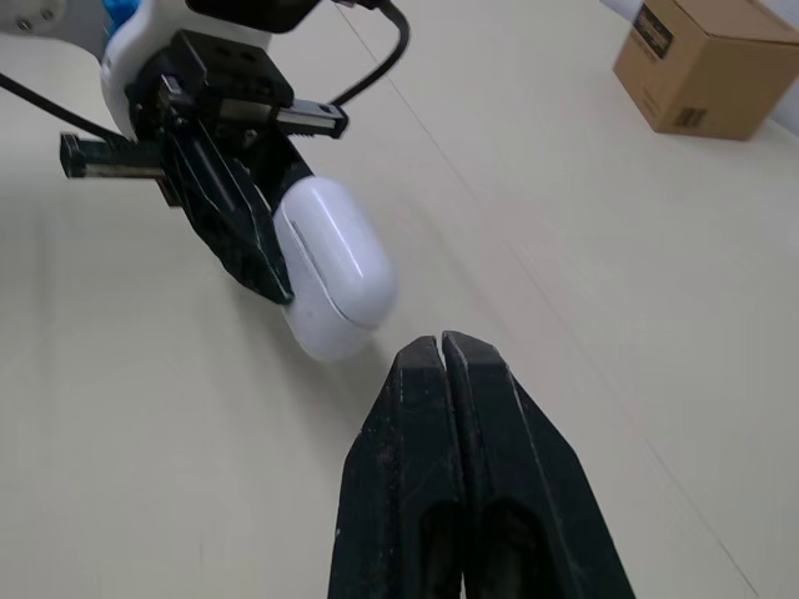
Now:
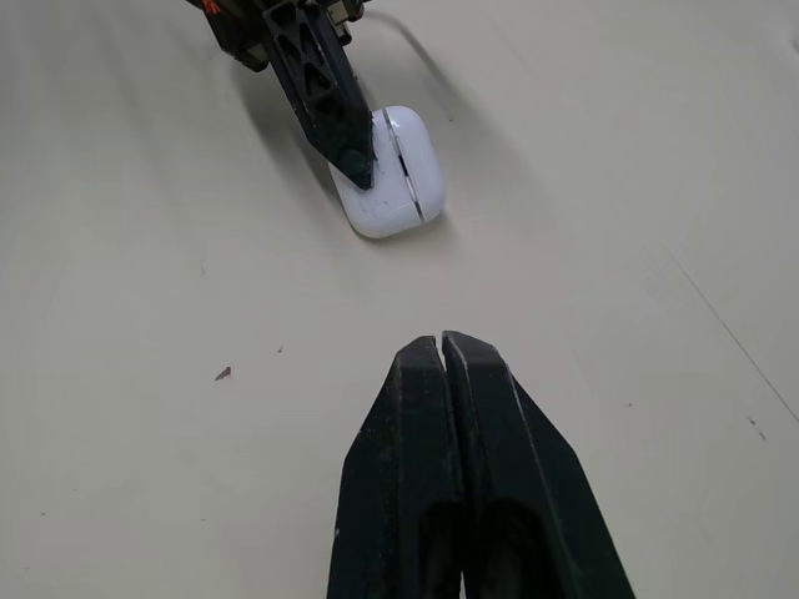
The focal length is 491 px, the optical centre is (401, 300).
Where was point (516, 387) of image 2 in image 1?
on the gripper
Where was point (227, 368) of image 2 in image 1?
out of view
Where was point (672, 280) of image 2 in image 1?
[695, 532]
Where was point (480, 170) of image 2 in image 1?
hidden
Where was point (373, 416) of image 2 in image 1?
on the gripper
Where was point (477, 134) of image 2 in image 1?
hidden
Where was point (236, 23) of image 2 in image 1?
moved
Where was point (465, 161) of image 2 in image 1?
hidden
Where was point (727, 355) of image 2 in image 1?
out of view
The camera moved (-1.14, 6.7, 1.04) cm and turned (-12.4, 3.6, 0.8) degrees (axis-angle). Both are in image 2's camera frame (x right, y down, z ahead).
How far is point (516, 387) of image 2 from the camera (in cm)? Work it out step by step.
Same point in image 1: it moves with the camera, so can't triangulate
Depth ≈ 7.5 cm
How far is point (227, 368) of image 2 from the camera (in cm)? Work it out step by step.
Same point in image 1: out of view, so can't triangulate
Depth ≈ 18.6 cm
